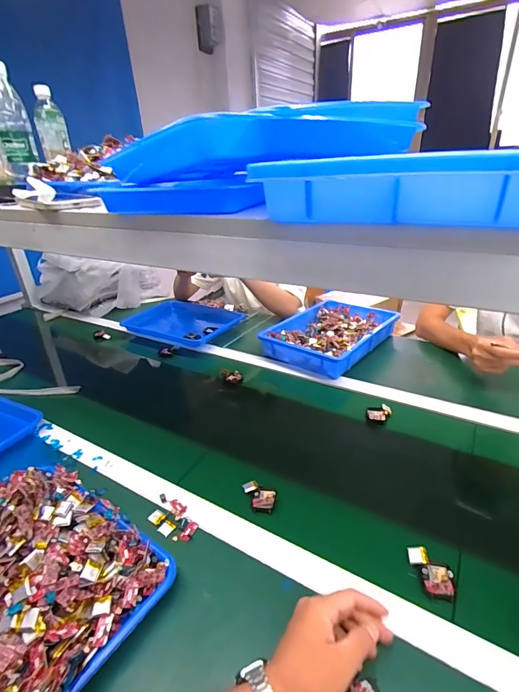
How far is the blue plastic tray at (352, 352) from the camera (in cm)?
103.8
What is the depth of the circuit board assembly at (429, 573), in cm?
45.1
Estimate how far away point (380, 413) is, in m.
0.730
